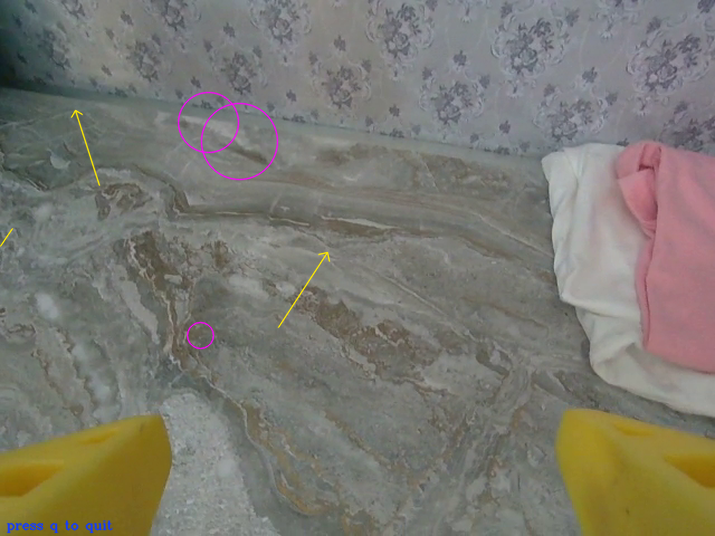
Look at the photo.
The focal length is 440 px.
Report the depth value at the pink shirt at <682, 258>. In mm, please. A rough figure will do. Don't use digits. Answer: Three hundred twenty-seven millimetres
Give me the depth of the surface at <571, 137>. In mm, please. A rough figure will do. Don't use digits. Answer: Four hundred thirty-eight millimetres
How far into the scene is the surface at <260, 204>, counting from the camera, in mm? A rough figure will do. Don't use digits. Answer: Four hundred four millimetres
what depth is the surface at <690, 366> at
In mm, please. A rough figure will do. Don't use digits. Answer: Two hundred eighty-eight millimetres
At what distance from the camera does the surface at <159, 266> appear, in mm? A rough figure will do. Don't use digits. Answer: Three hundred sixty-two millimetres
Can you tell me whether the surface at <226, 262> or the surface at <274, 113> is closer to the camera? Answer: The surface at <226, 262>
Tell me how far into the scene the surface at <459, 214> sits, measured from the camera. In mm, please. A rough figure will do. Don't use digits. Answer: Three hundred ninety-six millimetres
